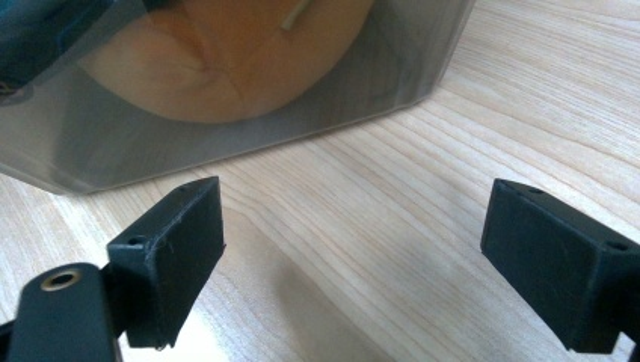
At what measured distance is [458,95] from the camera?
15.5 cm

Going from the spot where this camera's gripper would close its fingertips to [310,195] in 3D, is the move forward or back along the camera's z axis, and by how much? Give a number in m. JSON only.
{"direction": "forward", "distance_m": 0.025}

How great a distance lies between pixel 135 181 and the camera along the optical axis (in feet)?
0.480

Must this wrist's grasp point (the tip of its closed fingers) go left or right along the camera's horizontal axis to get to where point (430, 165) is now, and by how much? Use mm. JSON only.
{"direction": "right", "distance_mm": 38}

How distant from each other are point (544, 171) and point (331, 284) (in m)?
0.096

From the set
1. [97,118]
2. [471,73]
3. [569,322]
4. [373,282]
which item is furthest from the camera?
[471,73]

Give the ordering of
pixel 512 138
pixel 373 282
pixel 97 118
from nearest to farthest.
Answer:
1. pixel 97 118
2. pixel 373 282
3. pixel 512 138

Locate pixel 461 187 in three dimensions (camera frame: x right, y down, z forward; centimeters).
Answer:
(5.7, 0.3, 13.1)

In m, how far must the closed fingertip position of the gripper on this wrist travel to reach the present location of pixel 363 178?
0.029

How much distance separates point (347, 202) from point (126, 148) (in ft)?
0.289

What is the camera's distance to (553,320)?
0.233 feet

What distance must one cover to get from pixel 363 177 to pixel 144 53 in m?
0.091

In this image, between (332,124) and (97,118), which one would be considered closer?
(97,118)

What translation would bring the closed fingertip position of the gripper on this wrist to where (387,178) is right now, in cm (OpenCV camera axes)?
(1.9, -0.7, 2.5)

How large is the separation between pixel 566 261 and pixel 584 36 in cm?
15.6

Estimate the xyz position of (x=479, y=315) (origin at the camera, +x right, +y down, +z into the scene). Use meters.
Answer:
(0.053, 0.045, 0.108)

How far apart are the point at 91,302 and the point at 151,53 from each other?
0.055m

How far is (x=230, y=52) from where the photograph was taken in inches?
3.87

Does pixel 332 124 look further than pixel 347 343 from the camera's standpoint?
Yes

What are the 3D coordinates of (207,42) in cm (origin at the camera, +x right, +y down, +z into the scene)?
(-3.2, -3.9, 9.3)

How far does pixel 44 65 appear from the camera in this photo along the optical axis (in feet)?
0.237

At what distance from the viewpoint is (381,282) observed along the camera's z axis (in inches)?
4.60

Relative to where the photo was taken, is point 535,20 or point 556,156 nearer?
point 556,156

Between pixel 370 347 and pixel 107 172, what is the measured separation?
0.402ft

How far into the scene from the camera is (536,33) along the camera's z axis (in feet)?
0.555

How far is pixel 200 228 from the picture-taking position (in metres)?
0.082

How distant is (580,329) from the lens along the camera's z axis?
0.065 m
